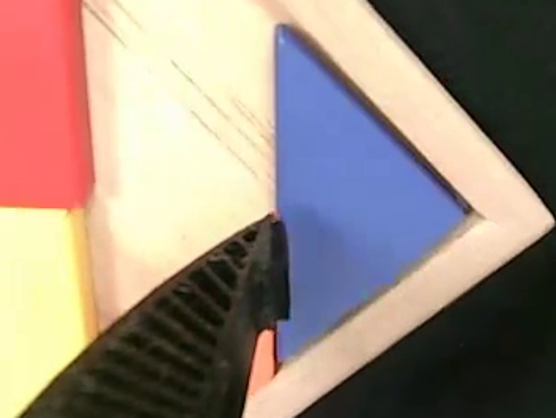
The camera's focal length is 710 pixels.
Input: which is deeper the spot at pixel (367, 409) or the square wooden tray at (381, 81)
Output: the spot at pixel (367, 409)
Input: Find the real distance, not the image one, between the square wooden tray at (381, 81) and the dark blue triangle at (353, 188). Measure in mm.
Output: 21 mm
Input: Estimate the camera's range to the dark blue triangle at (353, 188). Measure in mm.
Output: 132 mm
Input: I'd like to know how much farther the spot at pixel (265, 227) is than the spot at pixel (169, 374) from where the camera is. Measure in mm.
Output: 31 mm
